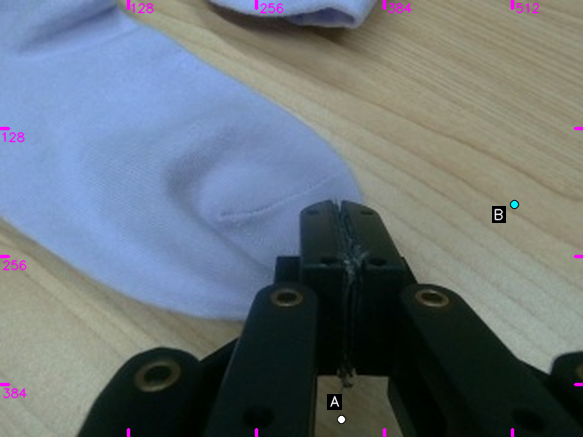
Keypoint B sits 125 millimeters from the camera.
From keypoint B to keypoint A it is 84 millimeters.
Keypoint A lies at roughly 96 millimeters from the camera.
